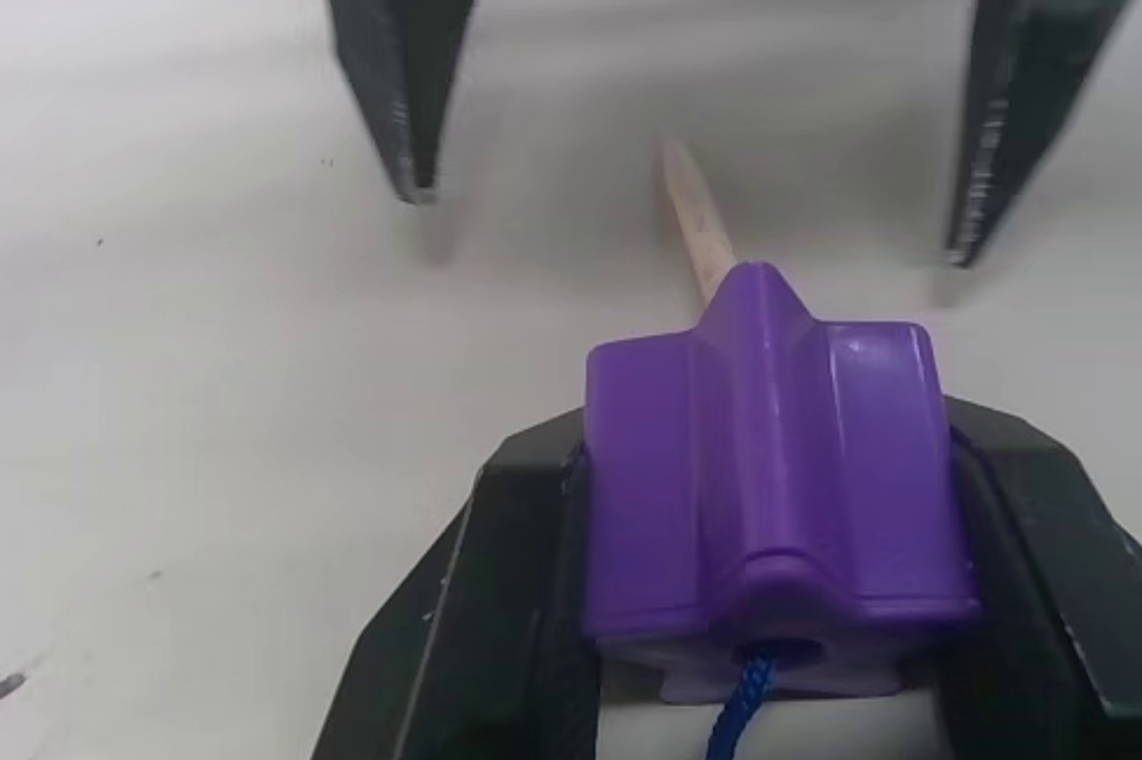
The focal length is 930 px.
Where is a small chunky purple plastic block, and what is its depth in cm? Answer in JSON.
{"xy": [770, 482], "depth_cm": 6.8}
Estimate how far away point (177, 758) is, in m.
0.093
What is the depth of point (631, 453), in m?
0.079
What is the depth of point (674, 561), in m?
0.073
